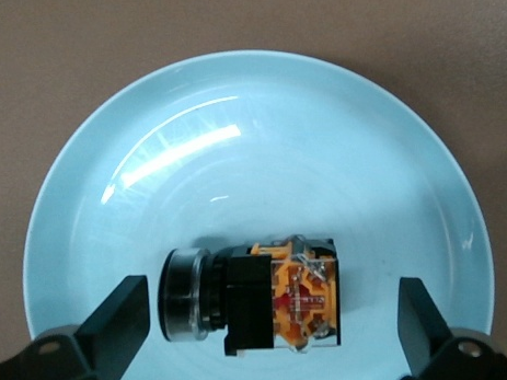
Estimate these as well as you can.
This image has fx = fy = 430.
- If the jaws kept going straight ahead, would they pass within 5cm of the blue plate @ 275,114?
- No
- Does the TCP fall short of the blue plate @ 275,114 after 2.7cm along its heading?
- No
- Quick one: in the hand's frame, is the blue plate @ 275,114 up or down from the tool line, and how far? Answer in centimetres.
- Shift 7.2cm up.
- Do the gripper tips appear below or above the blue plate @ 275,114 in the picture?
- In the picture, the gripper tips are below the blue plate @ 275,114.
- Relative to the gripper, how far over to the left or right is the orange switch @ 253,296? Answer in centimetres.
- Estimate: 0.7cm to the left.
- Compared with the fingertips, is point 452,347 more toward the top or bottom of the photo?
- Point 452,347 is nearer the bottom of the photo than the fingertips.
